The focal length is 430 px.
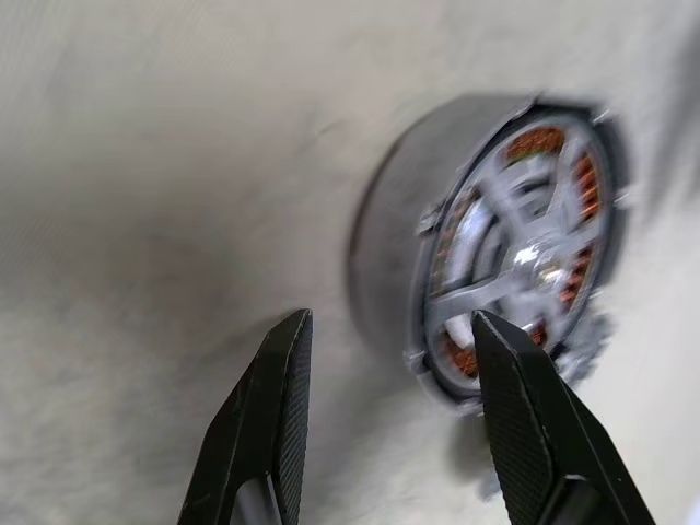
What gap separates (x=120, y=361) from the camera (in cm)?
8.7

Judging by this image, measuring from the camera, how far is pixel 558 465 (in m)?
0.06

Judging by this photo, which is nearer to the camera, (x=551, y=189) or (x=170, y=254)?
(x=170, y=254)

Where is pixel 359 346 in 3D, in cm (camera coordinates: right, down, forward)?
(0.4, 2.4, 12.3)

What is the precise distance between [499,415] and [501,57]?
103mm

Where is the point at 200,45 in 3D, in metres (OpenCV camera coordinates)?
(-0.027, -0.041, 0.079)

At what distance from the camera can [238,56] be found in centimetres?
8.4

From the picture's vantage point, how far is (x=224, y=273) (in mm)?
93

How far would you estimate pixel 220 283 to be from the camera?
0.09 m

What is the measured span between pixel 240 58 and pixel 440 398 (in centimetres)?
8.9

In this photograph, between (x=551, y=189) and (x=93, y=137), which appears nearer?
(x=93, y=137)

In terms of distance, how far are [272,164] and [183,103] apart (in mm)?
21

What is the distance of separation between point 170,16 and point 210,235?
41 mm

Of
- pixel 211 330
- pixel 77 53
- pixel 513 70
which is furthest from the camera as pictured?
pixel 513 70

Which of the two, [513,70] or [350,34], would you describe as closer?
[350,34]

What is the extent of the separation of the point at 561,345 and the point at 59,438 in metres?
0.15

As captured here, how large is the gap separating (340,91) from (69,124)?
0.182 ft

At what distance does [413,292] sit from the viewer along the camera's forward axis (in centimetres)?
10.1

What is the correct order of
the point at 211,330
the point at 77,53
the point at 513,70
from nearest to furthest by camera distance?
1. the point at 77,53
2. the point at 211,330
3. the point at 513,70

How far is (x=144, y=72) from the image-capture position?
0.08 meters

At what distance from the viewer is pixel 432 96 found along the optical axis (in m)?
0.12

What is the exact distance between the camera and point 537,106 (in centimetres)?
9.8

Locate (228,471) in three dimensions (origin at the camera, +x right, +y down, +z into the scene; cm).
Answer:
(-1.7, 3.0, 6.1)
